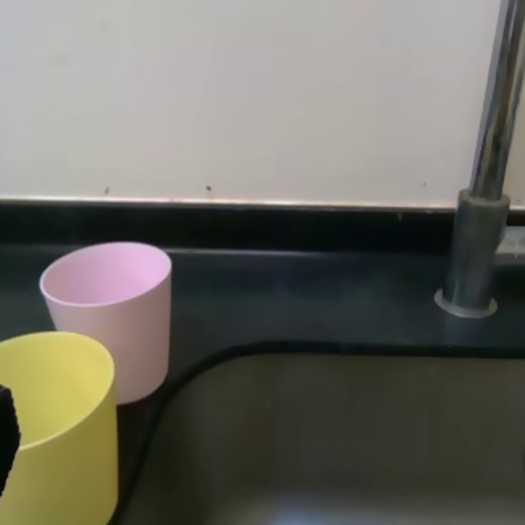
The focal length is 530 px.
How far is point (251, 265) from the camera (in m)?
0.49
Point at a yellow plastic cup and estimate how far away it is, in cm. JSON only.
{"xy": [54, 364], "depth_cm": 26.1}
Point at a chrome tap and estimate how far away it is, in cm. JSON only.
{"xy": [488, 244], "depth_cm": 39.5}
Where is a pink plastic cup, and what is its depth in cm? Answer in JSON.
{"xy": [107, 281], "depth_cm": 34.3}
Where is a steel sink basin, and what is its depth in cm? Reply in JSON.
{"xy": [304, 438], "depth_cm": 33.8}
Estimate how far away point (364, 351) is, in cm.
38.5
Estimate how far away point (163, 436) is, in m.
0.32
